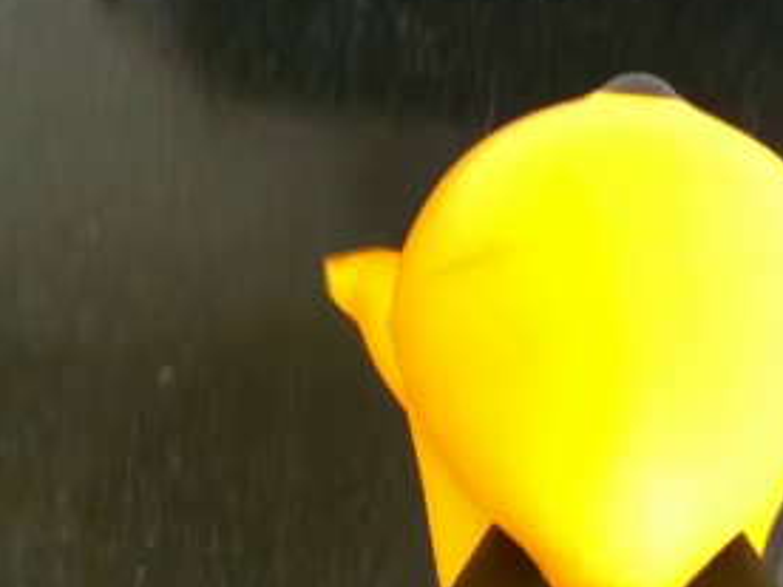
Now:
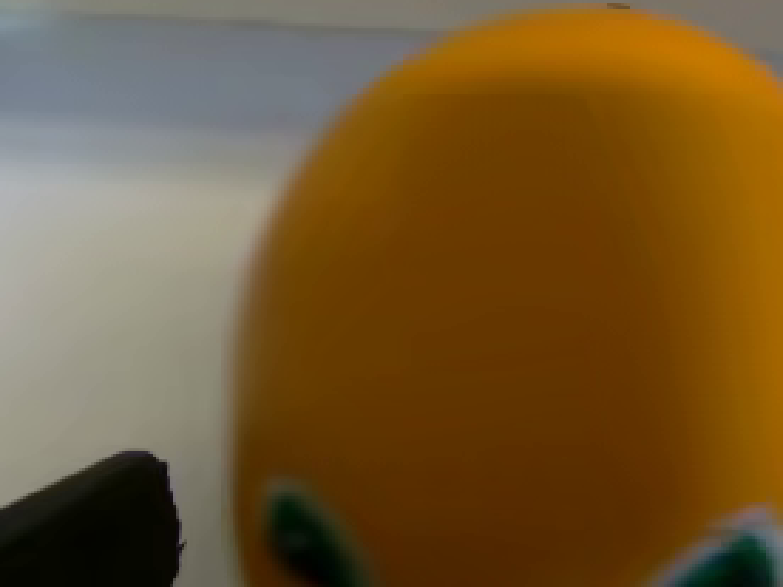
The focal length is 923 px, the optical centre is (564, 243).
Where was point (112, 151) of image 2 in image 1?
out of view
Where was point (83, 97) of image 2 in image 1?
out of view
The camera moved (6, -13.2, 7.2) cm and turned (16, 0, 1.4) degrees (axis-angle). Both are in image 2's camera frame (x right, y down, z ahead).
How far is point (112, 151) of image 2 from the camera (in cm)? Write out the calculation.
In image 1: out of view, so can't triangulate
Estimated depth ≈ 25.6 cm
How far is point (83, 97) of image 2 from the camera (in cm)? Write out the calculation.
In image 1: out of view, so can't triangulate
Estimated depth ≈ 26.9 cm
